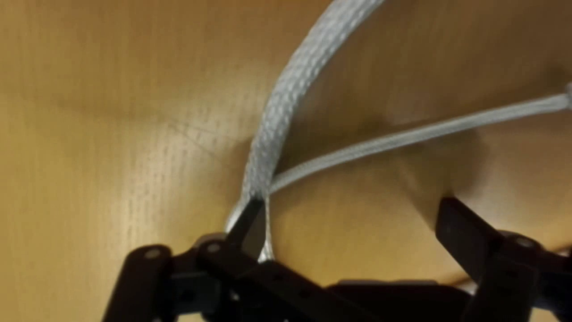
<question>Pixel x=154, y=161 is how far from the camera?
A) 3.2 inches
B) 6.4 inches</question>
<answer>B</answer>
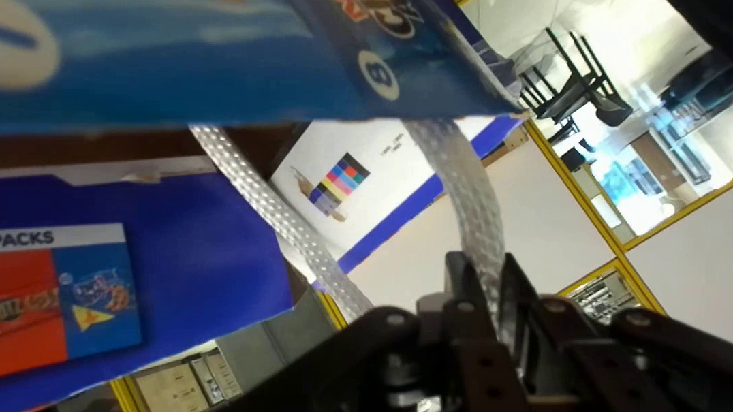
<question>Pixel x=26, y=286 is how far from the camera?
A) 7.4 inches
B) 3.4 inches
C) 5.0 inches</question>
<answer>A</answer>
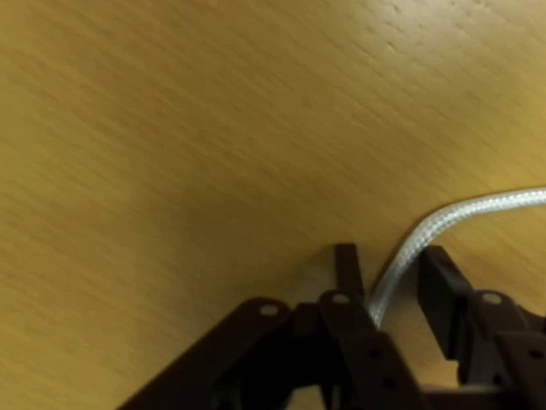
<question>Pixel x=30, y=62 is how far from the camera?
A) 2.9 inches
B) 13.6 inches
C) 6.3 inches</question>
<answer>C</answer>
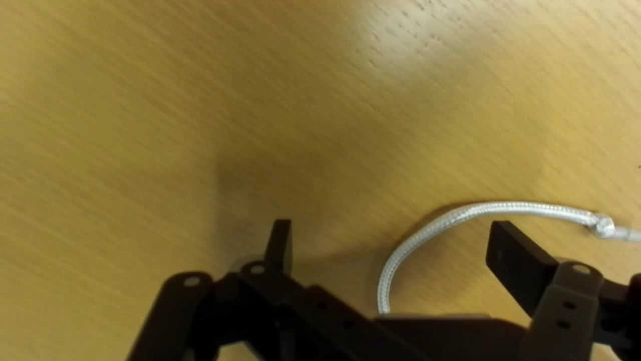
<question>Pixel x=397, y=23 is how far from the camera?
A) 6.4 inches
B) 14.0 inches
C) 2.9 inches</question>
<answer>A</answer>
